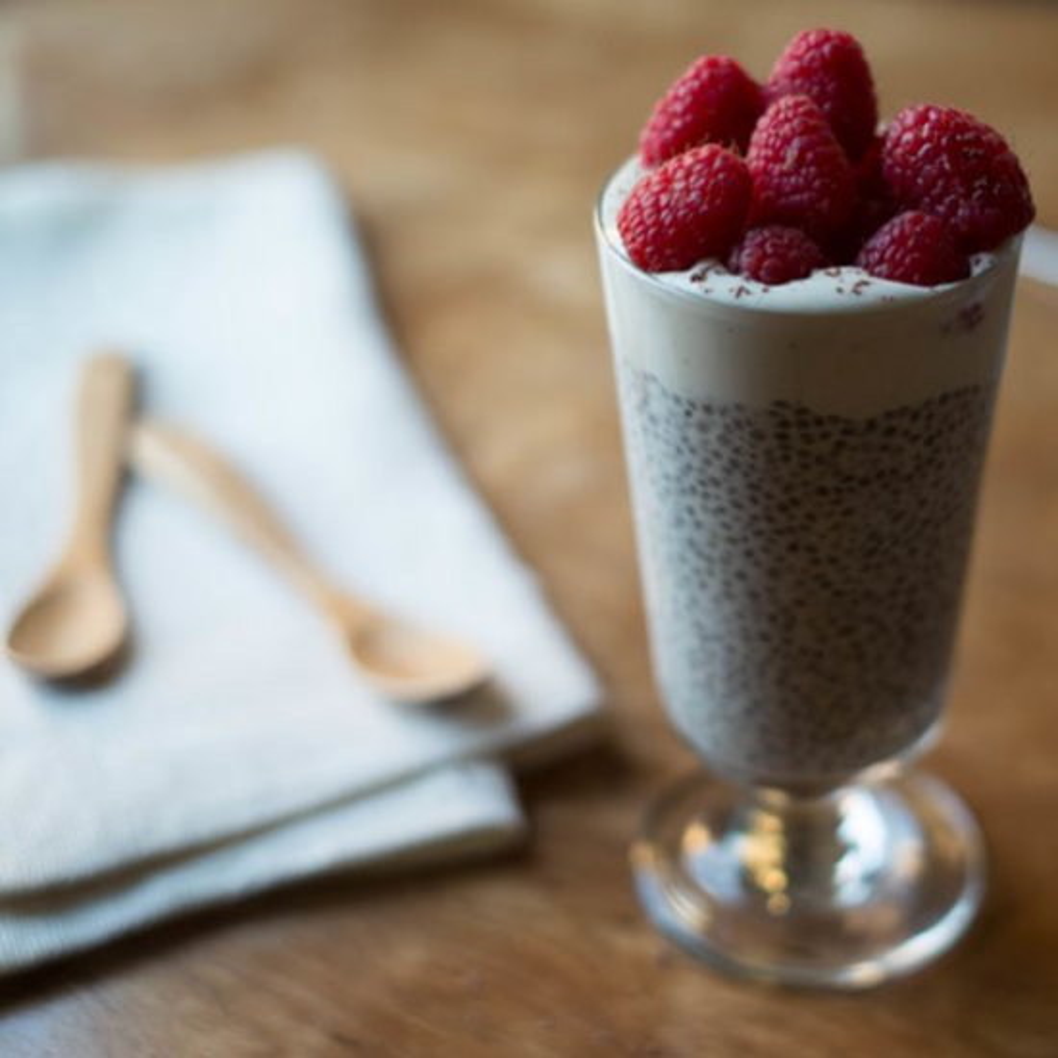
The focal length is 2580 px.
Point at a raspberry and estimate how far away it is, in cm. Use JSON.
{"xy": [957, 174], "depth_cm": 43.6}
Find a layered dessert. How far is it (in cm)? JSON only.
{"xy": [805, 401], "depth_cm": 44.2}
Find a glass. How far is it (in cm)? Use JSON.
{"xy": [805, 601], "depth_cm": 47.7}
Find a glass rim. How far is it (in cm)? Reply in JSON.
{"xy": [801, 310], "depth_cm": 42.8}
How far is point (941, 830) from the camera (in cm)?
54.9
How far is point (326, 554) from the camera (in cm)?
60.7
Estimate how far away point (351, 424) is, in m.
0.653
